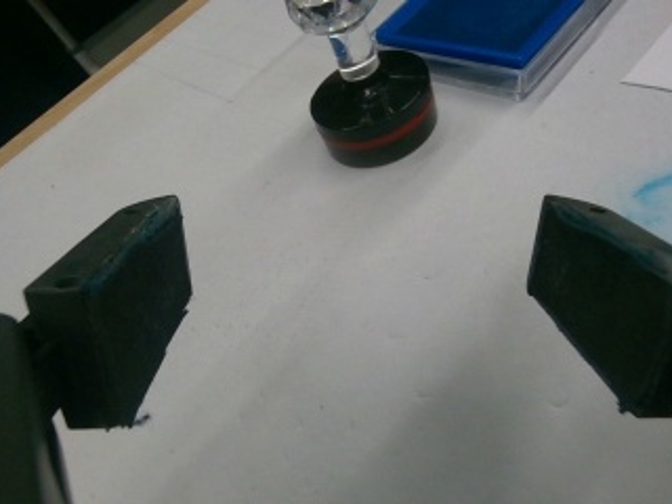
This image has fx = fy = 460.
<question>Please give distance of the stamp at <374, 99> from pixel <570, 106>. Give it in mm. Digits only.</question>
<answer>76</answer>
<question>Could you figure out which of pixel <244, 66> and the stamp at <374, 99> is farther away?</question>
<answer>pixel <244, 66></answer>
<question>Can you measure pixel <570, 131> to pixel <244, 66>? Give it in mm. Digits only.</question>
<answer>206</answer>
<question>Report the depth value at pixel <242, 196>. Give it in mm. Digits only.</question>
<answer>215</answer>
<question>Pixel <51, 124> to pixel <1, 51>, how far? Give it in mm. Digits only.</question>
<answer>1306</answer>
<question>What is the true 3D distance from pixel <242, 196> to pixel <154, 53>? Give it in mm. Digits only.</question>
<answer>223</answer>
<question>Say the depth of pixel <51, 124>. Give it in mm. Digits only.</question>
<answer>351</answer>
<question>Compute the depth of pixel <154, 53> in camera coordinates. Give it in mm. Digits only.</question>
<answer>362</answer>
